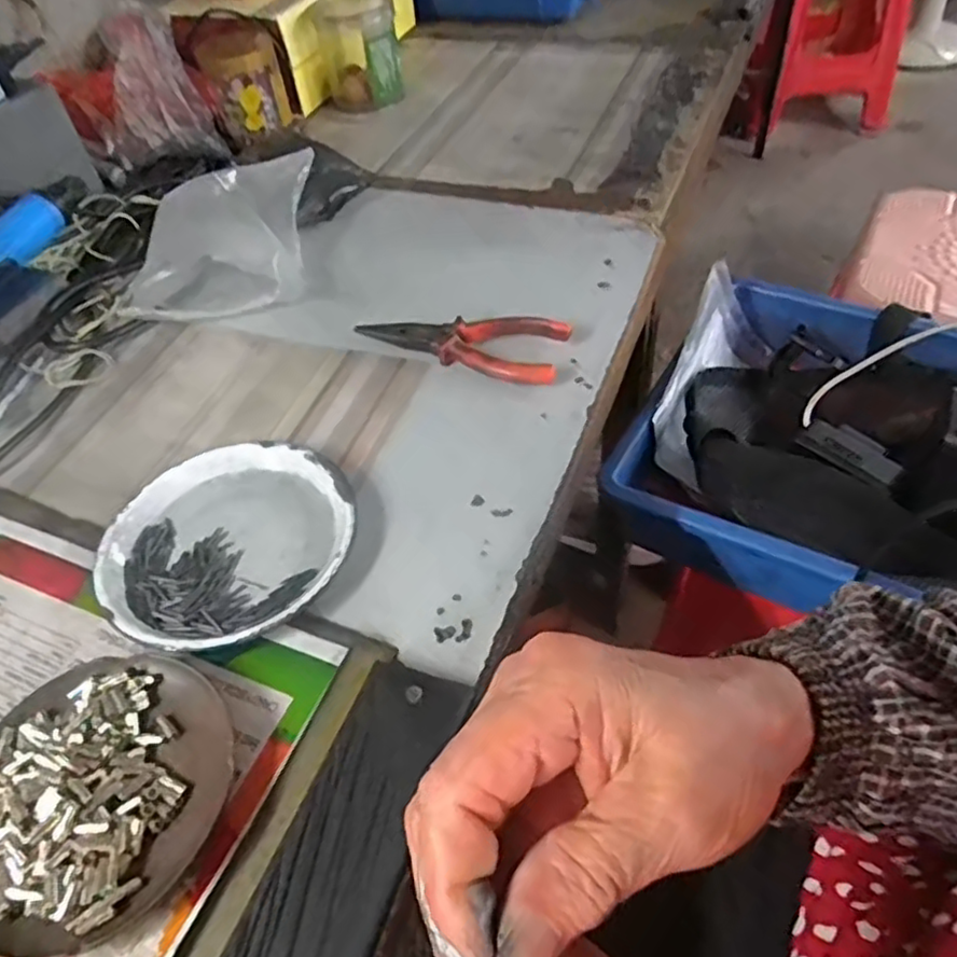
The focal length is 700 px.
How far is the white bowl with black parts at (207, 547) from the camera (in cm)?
37.9
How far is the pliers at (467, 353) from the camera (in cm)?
47.2
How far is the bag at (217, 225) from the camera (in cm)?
56.3
